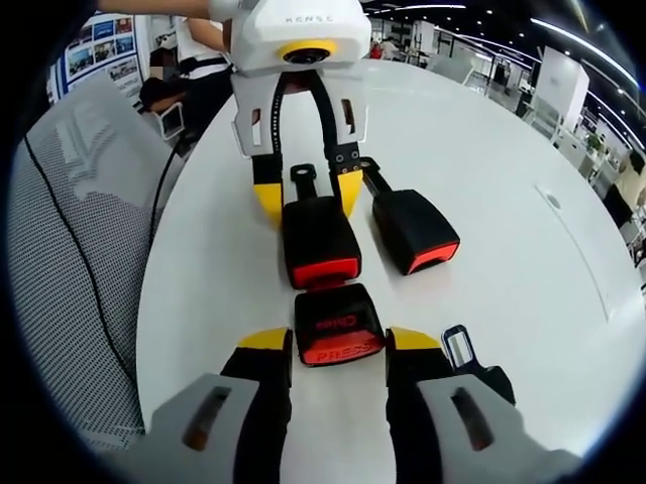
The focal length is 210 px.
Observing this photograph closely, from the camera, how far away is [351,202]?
0.180m

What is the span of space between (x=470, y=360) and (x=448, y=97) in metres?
0.763

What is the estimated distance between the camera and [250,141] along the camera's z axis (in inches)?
5.18

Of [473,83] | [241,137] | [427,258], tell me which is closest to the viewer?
[241,137]

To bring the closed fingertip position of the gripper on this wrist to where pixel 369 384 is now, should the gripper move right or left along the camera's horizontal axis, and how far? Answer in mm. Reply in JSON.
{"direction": "right", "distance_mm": 22}

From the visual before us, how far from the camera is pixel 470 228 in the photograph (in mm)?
199

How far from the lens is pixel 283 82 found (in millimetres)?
118

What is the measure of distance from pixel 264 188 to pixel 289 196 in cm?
6.4

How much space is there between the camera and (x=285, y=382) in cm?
6.6

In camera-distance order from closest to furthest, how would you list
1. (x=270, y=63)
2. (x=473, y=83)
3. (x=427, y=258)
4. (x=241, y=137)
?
(x=270, y=63)
(x=241, y=137)
(x=427, y=258)
(x=473, y=83)

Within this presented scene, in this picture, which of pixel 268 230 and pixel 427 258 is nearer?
pixel 427 258

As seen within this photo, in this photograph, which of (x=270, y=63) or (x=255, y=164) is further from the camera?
(x=255, y=164)

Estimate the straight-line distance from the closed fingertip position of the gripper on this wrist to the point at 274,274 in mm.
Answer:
72

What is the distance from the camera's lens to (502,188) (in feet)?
0.828

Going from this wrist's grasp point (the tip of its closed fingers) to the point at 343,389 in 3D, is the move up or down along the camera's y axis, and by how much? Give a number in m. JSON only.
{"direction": "down", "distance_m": 0.036}

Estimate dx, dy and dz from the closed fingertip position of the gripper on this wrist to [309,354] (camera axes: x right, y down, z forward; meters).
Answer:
(-0.016, 0.004, -0.017)

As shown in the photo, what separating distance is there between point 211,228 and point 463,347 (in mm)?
253

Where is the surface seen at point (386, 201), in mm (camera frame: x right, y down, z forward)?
(48, -34, 180)

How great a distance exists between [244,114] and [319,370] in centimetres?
17.9

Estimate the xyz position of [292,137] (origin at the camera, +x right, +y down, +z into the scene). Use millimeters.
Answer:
(-61, -162, 308)

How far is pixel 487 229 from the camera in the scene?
7.85 inches

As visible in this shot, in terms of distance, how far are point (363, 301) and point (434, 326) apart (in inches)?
2.58

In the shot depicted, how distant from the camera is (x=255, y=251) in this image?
0.179 metres

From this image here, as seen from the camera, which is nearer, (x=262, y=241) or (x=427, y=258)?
(x=427, y=258)

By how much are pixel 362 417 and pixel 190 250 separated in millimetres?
205

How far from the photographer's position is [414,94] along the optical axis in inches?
19.26

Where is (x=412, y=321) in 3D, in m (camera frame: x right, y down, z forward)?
(0.060, 0.061, 0.143)
